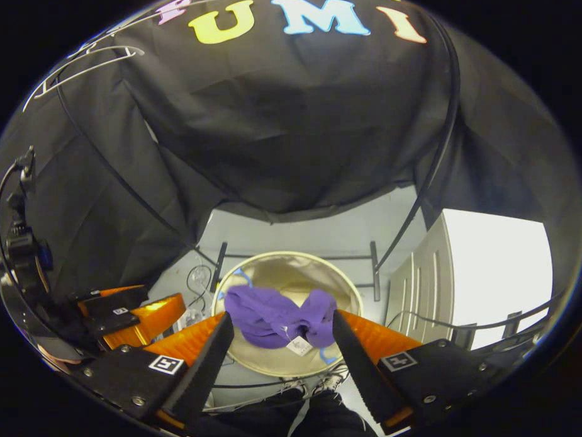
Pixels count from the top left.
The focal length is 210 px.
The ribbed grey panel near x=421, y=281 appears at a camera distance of 50.0 centimeters.
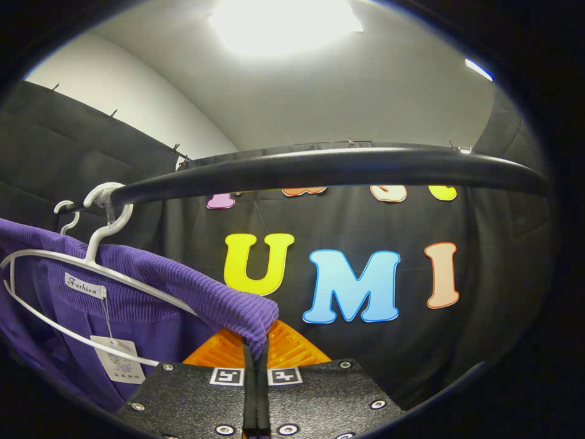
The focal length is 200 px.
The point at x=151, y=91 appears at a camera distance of 107.9 centimeters.
